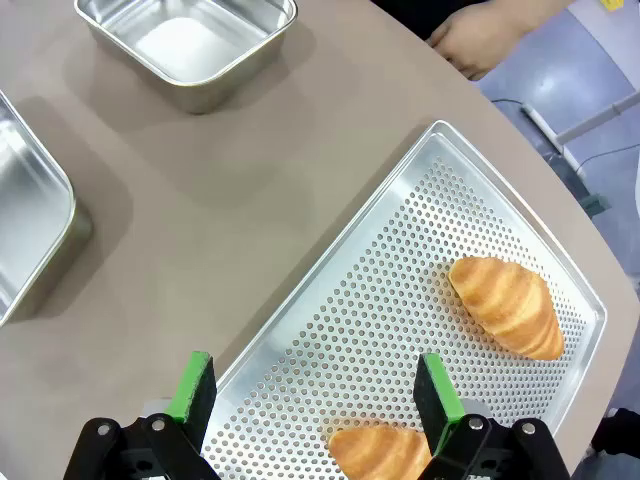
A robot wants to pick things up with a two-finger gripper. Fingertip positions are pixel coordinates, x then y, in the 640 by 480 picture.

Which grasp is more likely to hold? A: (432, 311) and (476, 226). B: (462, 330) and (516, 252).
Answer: B

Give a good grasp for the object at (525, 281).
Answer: [[511, 259], [514, 361]]

